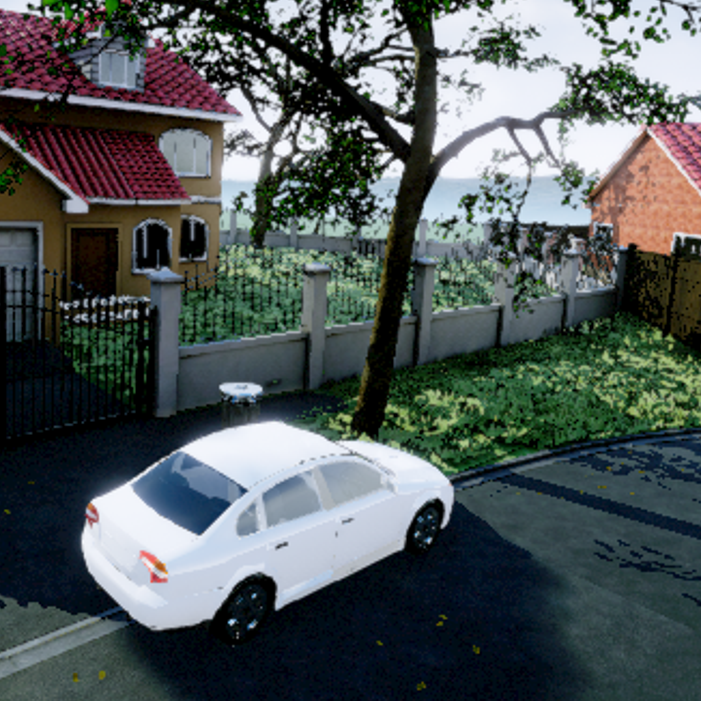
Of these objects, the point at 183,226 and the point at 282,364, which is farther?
the point at 183,226

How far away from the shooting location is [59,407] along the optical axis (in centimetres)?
1145

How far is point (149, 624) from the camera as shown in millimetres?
6110

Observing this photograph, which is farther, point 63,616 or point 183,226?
point 183,226

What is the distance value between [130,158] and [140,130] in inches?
68.8

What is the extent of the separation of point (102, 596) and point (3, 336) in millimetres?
4378

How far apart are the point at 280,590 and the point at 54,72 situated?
707cm

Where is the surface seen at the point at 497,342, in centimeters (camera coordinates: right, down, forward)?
(378, -33, 1994)

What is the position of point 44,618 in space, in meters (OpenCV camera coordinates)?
(-2.96, 2.55, 6.48)

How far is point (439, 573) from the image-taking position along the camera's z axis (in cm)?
832

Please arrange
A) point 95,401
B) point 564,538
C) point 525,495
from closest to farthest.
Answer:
point 564,538, point 525,495, point 95,401

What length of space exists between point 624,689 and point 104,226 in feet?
53.7

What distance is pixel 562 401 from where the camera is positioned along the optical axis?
606 inches

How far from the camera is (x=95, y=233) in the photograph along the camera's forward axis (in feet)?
61.1

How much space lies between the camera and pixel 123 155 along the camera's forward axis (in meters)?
19.9

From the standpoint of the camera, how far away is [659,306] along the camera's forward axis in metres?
23.0

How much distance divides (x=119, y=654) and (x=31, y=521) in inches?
99.3

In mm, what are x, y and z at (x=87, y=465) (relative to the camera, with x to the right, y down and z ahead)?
(-3789, 1626, 9519)

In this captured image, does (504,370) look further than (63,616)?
Yes

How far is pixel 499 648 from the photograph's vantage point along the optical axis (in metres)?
7.17

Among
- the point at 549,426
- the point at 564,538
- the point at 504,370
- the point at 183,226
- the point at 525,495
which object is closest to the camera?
the point at 564,538

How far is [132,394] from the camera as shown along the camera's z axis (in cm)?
1256

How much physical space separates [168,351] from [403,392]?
5219mm
